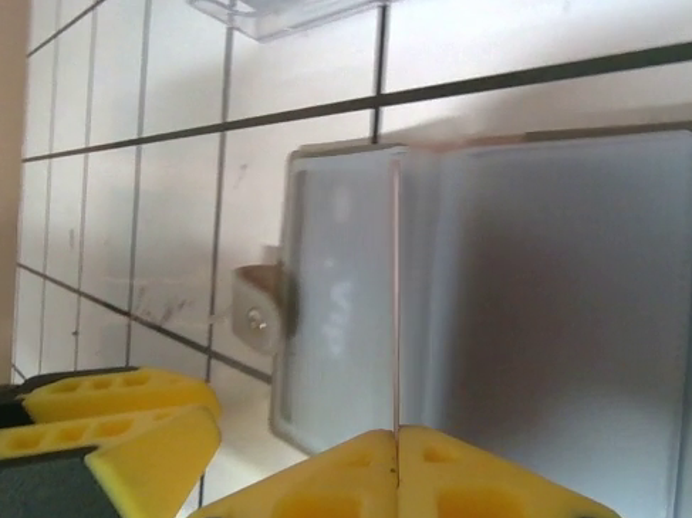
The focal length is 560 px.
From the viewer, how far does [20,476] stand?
0.502ft

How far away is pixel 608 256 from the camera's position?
10.7 cm

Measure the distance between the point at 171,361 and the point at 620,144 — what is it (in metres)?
0.240

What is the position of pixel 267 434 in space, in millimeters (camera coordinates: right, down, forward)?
(-29, 67, 217)

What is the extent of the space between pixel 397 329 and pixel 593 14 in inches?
3.47

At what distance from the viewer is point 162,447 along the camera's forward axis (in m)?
0.170

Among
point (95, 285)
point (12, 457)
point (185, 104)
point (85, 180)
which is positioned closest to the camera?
point (12, 457)

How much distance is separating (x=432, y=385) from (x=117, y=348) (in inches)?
10.21

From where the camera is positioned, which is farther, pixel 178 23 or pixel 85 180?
pixel 85 180

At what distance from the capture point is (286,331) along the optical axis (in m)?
0.191

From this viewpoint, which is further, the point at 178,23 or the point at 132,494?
the point at 178,23

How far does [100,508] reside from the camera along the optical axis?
15.9 centimetres

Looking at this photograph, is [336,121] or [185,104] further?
[185,104]

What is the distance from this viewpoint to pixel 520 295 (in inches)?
4.78

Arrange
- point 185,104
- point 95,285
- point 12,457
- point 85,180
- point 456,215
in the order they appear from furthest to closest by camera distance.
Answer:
point 85,180, point 95,285, point 185,104, point 12,457, point 456,215

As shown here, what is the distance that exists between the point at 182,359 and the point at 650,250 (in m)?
0.227

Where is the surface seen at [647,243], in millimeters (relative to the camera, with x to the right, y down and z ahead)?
(56, -3, 101)

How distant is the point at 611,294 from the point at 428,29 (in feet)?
0.303

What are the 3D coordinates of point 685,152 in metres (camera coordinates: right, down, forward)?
(0.061, -0.019, 0.096)

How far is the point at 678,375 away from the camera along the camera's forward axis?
9.7 centimetres

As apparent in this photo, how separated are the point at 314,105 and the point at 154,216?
14.5cm

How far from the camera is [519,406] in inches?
4.79

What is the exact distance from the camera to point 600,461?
10.8 centimetres
